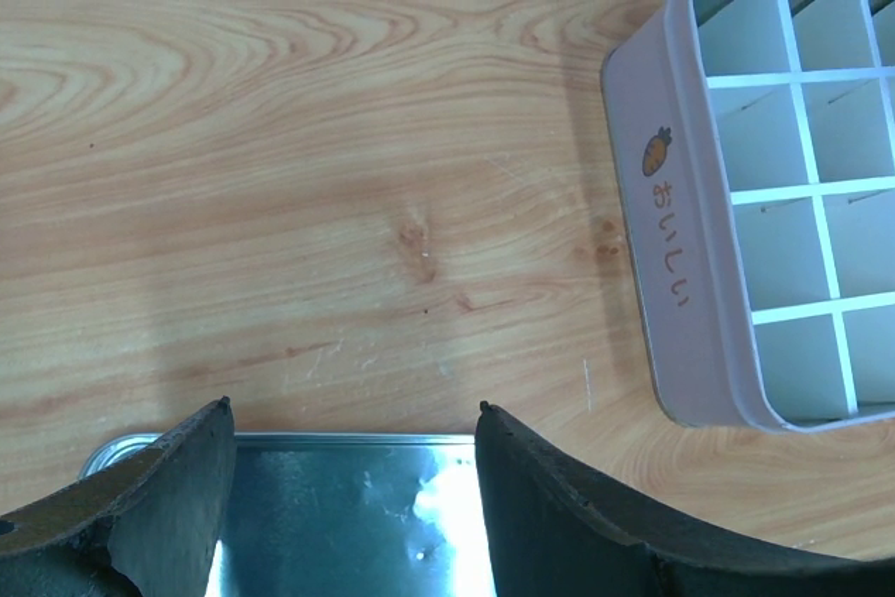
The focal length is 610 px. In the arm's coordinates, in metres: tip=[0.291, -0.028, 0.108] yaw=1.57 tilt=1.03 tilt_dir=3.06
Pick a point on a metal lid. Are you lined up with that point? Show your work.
Metal lid: at (357, 551)
Spot straight below the gripper: (319, 419)
Offset right in the picture: about 0.016 m
Offset up in the picture: about -0.052 m
Picture right, in the arm's axes = (cos(yaw), sin(yaw)) = (cos(1.57), sin(1.57)) = (0.001, 1.000)
Picture up, in the arm's axes = (-sin(yaw), cos(yaw)) = (-1.000, 0.001)
Move = offset right * picture right + offset up * picture up = 0.016 * (0.001, 1.000) + (-0.052) * (-1.000, 0.001) = (0.052, 0.016) m
New position = tip + move = (0.291, -0.028) + (0.052, 0.016) = (0.343, -0.012) m
Length of the move = sqrt(0.052^2 + 0.016^2) = 0.054 m
Lined up (within 0.02 m)? 0.054 >= 0.02, so no
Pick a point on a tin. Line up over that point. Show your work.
Tin: at (682, 282)
Spot straight below the gripper: (319, 419)
Offset right in the picture: about 0.144 m
Offset up in the picture: about 0.057 m
Picture right, in the arm's axes = (cos(yaw), sin(yaw)) = (cos(1.57), sin(1.57)) = (0.001, 1.000)
Picture up, in the arm's axes = (-sin(yaw), cos(yaw)) = (-1.000, 0.001)
Move = offset right * picture right + offset up * picture up = 0.144 * (0.001, 1.000) + 0.057 * (-1.000, 0.001) = (-0.057, 0.144) m
New position = tip + move = (0.291, -0.028) + (-0.057, 0.144) = (0.234, 0.116) m
Length of the move = sqrt((-0.057)^2 + 0.144^2) = 0.155 m
Already lined up (within 0.02 m)? 0.155 >= 0.02, so no
